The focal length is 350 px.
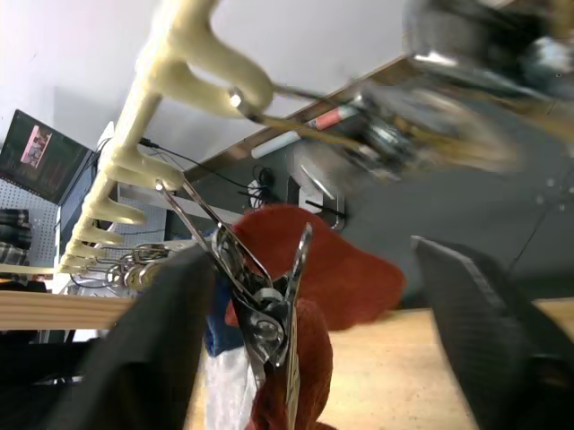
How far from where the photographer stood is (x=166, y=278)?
0.256 ft

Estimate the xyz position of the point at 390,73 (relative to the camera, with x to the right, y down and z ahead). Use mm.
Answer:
(294, -402, 1004)

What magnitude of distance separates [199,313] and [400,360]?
0.820 feet

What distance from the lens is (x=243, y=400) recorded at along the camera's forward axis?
1.302 ft

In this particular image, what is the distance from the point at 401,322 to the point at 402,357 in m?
0.027

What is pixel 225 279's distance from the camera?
98mm

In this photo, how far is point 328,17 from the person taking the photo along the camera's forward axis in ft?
2.754

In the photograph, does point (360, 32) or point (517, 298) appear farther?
point (360, 32)

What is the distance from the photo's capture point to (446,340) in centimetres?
8.6

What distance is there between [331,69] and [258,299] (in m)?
1.017

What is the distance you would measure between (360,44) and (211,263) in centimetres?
96.2

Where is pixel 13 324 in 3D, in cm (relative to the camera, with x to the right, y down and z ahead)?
(-33.5, 13.5, 42.5)

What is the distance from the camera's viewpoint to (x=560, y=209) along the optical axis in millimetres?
740

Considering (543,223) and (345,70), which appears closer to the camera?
(543,223)

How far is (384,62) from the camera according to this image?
38.21 inches

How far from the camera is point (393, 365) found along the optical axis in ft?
0.950

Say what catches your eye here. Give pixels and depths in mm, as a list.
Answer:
- metal clip (265, 301): 96 mm

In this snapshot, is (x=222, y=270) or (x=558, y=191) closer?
(x=222, y=270)
